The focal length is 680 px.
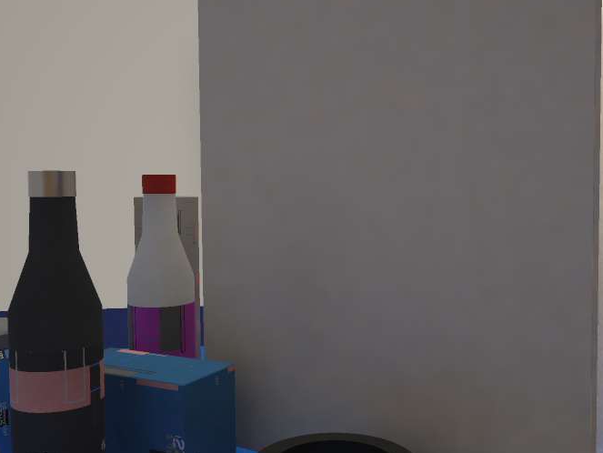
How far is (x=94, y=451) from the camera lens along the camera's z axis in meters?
0.46

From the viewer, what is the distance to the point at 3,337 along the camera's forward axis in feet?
1.77

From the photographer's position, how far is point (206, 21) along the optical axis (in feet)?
1.89

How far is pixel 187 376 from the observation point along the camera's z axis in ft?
1.66

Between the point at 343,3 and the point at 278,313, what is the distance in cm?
24.3

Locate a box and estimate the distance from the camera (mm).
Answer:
[167,419], 492 mm

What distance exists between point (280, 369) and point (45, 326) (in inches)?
7.45

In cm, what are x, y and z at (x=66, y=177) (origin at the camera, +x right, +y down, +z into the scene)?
(-15.5, -3.2, 45.6)

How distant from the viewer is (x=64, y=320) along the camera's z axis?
0.44 meters

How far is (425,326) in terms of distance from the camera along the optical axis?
47.2cm

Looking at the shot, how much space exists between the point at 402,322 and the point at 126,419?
21.7 centimetres

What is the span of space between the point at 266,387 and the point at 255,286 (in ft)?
0.27

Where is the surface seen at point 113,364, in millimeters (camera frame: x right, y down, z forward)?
(-149, 109, 544)

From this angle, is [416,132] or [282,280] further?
[282,280]

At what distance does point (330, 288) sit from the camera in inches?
20.33

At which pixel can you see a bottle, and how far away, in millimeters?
(56, 353), 442 millimeters

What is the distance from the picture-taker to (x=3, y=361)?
1.755 feet

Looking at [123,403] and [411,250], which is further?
[123,403]
